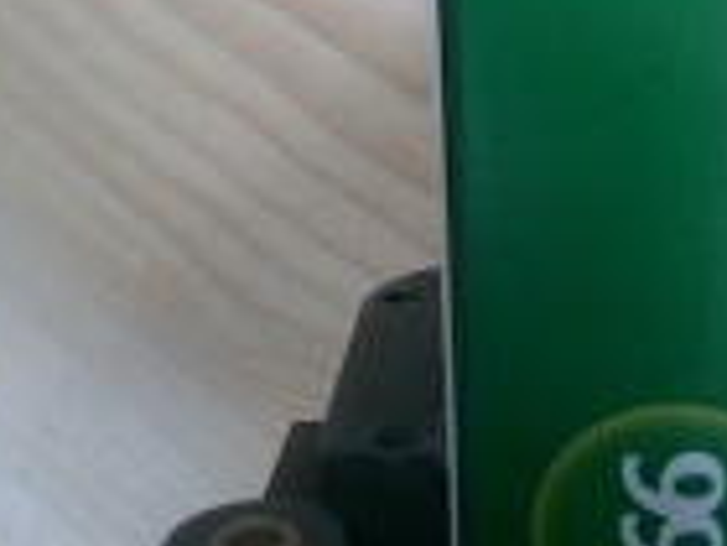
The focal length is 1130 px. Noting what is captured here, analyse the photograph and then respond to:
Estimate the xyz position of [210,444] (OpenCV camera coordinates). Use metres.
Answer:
(-0.030, 0.035, 0.235)

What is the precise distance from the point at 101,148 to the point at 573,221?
0.575 feet

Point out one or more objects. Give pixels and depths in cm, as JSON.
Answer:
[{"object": "narrow green carton", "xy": [688, 278], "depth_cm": 6.4}]

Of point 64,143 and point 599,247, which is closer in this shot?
point 599,247

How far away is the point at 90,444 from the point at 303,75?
8.5 centimetres

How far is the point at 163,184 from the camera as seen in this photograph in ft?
0.746

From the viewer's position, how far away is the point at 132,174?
0.227 metres

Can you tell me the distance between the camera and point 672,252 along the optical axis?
64 millimetres

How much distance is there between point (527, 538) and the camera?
69 millimetres

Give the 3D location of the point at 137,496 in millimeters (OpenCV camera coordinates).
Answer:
(-45, 46, 237)

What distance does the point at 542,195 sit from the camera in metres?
0.064

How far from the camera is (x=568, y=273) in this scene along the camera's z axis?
0.213 feet

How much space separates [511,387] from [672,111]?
1.9cm

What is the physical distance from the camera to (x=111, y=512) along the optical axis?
23.8 cm

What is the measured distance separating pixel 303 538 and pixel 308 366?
0.157m

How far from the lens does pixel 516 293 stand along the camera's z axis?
0.216 ft
